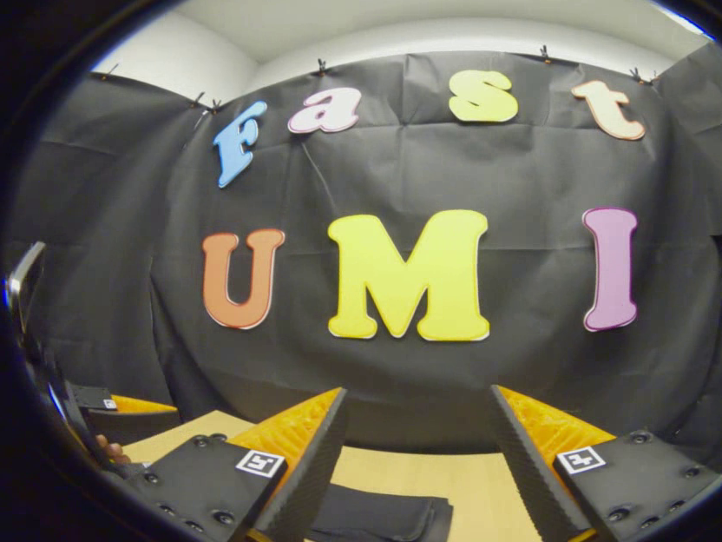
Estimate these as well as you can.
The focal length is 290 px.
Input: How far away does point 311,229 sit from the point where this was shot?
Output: Estimated at 64.8 cm.
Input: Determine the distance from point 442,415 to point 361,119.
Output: Looks like 83.4 cm.
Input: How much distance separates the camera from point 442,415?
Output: Depth: 49.9 cm.
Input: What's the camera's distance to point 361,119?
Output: The depth is 63.8 cm.
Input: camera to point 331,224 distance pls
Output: Depth: 62.4 cm.
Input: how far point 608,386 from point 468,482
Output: Best guess: 40.6 cm.
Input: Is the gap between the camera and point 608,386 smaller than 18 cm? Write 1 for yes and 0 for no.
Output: 0
